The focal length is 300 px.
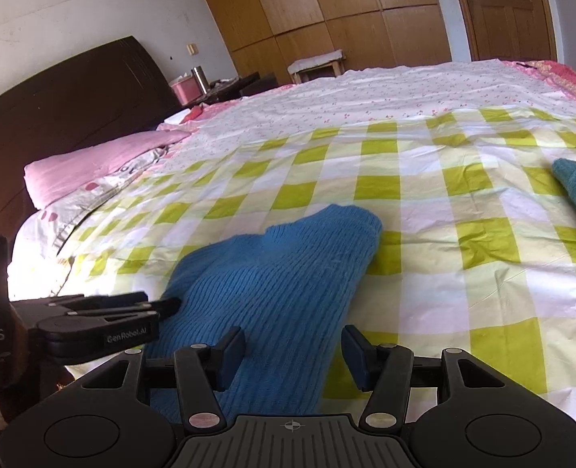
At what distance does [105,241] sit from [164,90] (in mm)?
1263

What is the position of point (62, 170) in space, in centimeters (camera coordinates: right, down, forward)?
(-79.4, -24.4, 83.1)

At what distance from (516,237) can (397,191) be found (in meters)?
0.15

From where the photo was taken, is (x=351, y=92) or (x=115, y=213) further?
(x=351, y=92)

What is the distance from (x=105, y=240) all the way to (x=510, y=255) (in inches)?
25.38

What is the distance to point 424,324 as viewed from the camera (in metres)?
0.20

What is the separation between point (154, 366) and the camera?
0.08 meters

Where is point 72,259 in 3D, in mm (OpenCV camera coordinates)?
(-471, 45, 532)

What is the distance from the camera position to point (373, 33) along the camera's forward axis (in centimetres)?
174.1

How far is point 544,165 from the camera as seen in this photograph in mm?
276

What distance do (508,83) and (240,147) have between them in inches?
26.86

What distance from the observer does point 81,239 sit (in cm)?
61.6

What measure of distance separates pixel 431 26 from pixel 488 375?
233.8 cm

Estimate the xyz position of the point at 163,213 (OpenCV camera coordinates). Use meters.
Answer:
(-0.217, -0.038, 0.496)

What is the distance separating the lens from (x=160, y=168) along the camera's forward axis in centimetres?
85.6

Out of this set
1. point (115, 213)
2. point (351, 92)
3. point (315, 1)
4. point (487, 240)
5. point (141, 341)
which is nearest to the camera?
point (141, 341)

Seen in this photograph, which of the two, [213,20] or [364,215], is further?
[213,20]

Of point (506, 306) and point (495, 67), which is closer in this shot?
point (506, 306)

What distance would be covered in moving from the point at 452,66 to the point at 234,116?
802mm

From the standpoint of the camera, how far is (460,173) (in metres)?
0.32

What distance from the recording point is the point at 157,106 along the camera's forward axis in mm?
1400

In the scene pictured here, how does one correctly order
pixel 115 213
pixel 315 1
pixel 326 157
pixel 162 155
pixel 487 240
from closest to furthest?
pixel 487 240 → pixel 326 157 → pixel 115 213 → pixel 162 155 → pixel 315 1

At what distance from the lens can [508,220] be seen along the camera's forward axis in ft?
0.75
